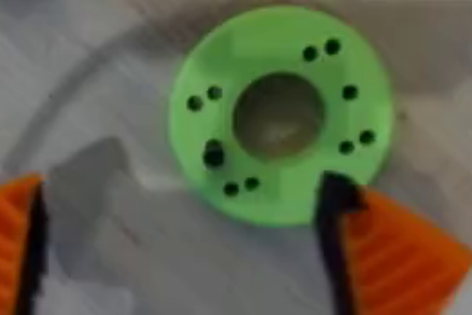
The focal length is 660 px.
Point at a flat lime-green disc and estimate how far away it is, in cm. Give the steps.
Pixel: (290, 187)
Endpoints: (184, 177), (374, 51)
Size in pixels = √((374 − 184)² + (177 − 51)²) = 228 px
Actual size ≈ 8.8 cm
Depth = focal length × actual size / size in pixels = 660 × 8.8 / 228 = 25.5 cm
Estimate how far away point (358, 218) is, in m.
0.178
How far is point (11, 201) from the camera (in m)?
0.186
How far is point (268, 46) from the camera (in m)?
0.255
